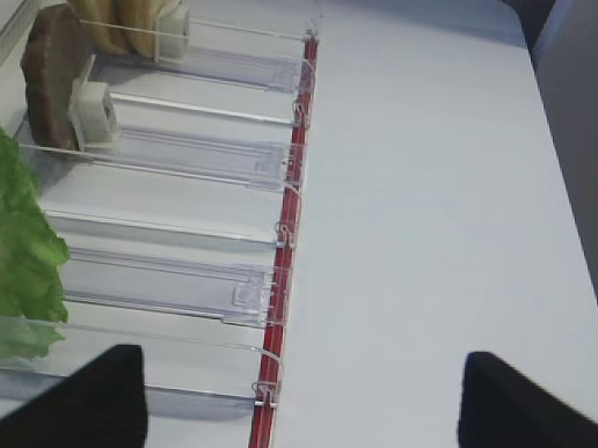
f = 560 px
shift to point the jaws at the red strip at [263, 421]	23 mm left, 116 mm down
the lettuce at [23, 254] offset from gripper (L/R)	125 mm left
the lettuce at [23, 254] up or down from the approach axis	down
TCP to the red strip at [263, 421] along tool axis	135 mm
